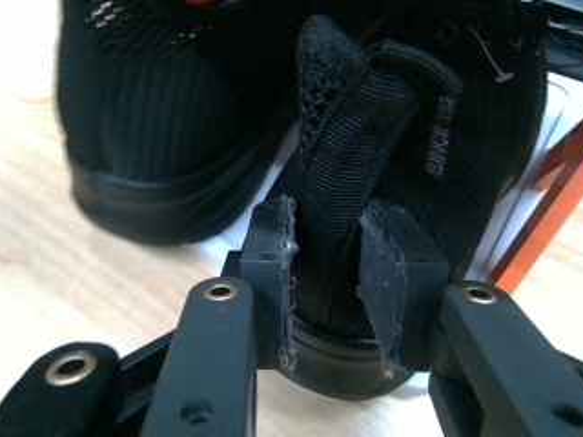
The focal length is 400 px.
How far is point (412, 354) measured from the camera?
0.081 meters

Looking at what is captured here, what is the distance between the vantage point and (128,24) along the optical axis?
0.415ft

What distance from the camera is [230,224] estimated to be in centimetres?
19.8

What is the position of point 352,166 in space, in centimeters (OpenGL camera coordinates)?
(1.5, 1.3, -9.7)

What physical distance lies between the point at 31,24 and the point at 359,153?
0.361 m

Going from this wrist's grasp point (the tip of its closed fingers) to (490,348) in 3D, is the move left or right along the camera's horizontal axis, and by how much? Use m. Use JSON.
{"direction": "right", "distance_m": 0.020}

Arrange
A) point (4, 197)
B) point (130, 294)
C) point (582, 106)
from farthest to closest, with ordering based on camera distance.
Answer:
point (582, 106) > point (4, 197) > point (130, 294)

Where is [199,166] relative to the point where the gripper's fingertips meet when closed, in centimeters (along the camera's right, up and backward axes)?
(-4.8, 2.8, -5.3)

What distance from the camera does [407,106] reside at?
92 mm

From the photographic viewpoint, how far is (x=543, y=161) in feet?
0.742

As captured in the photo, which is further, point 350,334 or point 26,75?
point 26,75

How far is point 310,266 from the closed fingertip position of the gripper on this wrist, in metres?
0.009

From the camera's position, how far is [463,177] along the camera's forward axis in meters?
0.118

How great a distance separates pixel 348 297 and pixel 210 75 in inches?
3.81

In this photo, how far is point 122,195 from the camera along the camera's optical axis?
6.32 inches

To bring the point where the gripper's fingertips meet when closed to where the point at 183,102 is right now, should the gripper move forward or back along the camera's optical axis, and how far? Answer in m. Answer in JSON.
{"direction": "forward", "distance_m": 0.035}

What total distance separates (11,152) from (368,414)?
0.250 meters

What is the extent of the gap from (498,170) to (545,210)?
38 mm

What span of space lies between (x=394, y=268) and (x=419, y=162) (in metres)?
0.047

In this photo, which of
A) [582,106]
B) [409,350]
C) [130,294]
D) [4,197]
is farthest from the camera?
[582,106]

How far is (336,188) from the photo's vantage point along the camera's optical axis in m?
0.100

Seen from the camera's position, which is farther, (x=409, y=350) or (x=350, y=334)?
(x=350, y=334)

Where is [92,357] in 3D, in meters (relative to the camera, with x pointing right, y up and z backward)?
(-0.030, -0.021, -0.059)

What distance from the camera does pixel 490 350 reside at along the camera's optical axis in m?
0.058

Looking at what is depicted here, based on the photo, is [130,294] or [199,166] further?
[130,294]

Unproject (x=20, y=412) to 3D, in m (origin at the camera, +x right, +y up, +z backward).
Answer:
(-0.034, -0.025, -0.050)

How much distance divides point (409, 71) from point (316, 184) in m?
0.035
